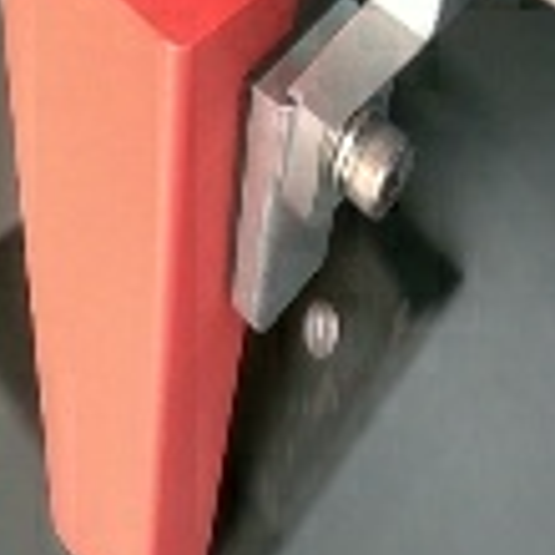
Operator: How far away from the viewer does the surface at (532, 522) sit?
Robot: About 22.4 cm
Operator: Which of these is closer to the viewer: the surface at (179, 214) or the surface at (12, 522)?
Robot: The surface at (179, 214)
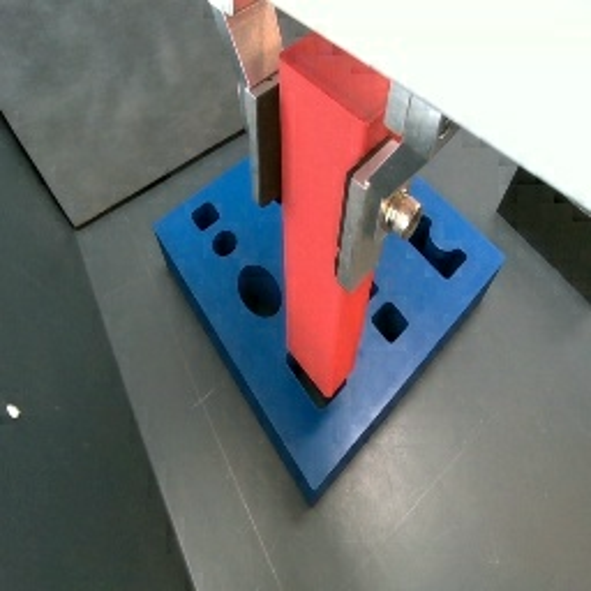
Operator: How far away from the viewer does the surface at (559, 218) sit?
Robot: About 35.1 cm
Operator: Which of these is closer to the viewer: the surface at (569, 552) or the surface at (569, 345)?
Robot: The surface at (569, 552)
